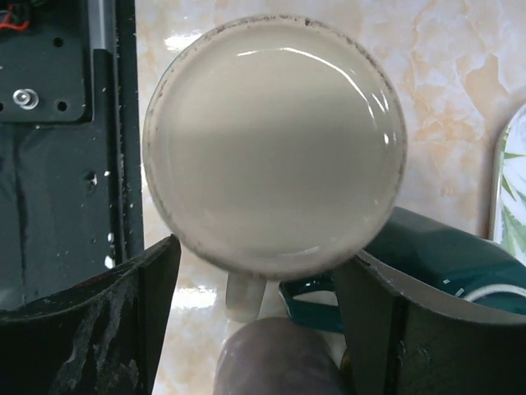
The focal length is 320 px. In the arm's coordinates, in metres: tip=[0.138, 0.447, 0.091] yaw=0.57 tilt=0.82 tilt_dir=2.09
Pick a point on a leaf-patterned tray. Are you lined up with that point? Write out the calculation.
Leaf-patterned tray: at (508, 210)
Where the gripper would land, going straight down: (254, 243)
Offset right in the picture ~ 0.185 m
Offset up in the picture ~ 0.010 m
Picture right, in the arm's axes = (cos(yaw), sin(yaw)) = (cos(0.57), sin(0.57)) = (0.842, 0.540)
Picture up, in the arm's axes = (-sin(yaw), cos(yaw)) = (-0.540, 0.842)
Move = offset right * picture right + offset up * picture up = 0.185 * (0.842, 0.540) + 0.010 * (-0.540, 0.842) = (0.150, 0.108) m
Target = tip + move = (0.138, 0.447) + (0.150, 0.108) = (0.288, 0.555) m
Length of the move = sqrt(0.150**2 + 0.108**2) = 0.185 m
Lined up (within 0.02 m)? 0.185 >= 0.02, so no
